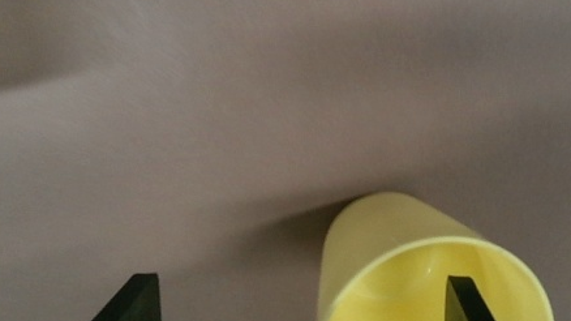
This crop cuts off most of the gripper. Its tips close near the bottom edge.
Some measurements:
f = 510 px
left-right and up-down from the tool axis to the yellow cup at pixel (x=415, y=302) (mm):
right: 45, then down: 21
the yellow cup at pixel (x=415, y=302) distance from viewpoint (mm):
214
